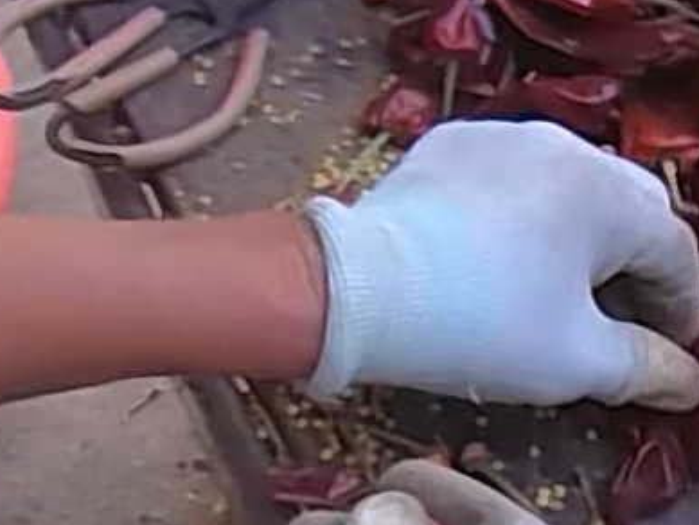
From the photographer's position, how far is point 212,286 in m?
0.339

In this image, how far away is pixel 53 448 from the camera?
35.67 inches

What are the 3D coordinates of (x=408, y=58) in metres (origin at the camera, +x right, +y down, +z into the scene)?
(0.025, -0.084, 0.520)

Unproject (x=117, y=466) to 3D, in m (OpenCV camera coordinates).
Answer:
(-0.156, 0.139, 0.899)

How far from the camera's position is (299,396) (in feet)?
1.374

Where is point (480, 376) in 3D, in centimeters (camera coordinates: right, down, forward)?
(3.7, 3.2, 35.0)

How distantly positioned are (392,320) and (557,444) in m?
0.103

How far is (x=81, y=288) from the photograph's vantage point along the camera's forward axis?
1.100 feet

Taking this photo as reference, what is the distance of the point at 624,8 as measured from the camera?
0.490 meters

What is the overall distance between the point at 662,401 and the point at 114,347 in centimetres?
16.6

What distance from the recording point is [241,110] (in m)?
0.507

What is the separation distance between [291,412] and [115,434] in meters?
0.519

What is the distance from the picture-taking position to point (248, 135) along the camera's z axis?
504 millimetres

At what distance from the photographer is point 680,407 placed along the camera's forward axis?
389mm

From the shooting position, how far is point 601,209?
0.349m
